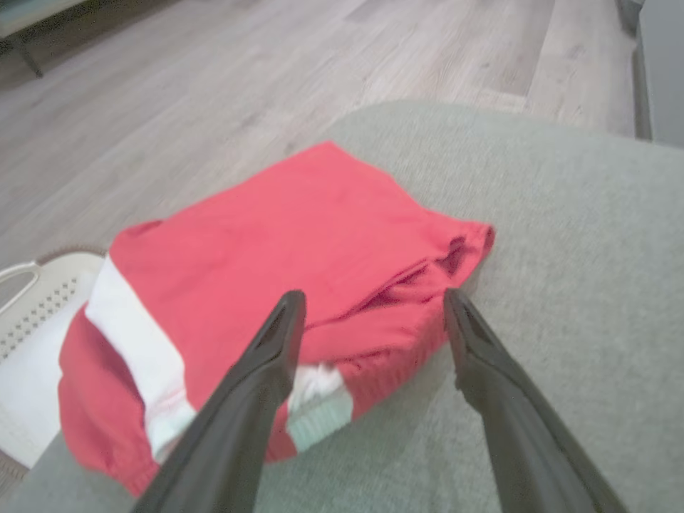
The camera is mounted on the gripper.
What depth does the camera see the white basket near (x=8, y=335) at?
51.8 cm
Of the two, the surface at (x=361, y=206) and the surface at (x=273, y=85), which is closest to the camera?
the surface at (x=361, y=206)
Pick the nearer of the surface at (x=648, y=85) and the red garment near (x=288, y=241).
the red garment near (x=288, y=241)
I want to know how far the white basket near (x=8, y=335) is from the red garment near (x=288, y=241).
59.1 cm
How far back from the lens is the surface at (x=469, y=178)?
22.6 cm
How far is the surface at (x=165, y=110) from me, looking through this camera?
102.4 cm
